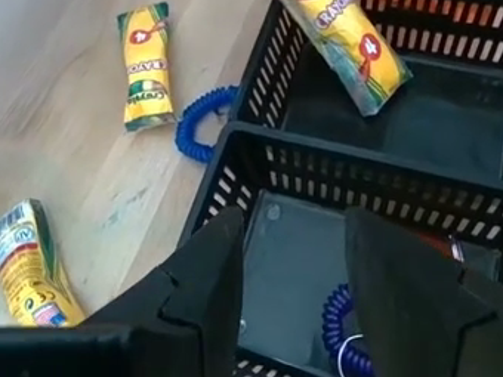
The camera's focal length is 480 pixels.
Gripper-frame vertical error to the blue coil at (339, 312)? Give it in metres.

Move 0.100 m down.

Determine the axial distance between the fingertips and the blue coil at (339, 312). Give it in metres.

0.090 m along the approach axis.

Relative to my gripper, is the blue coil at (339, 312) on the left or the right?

From what I can see, right.

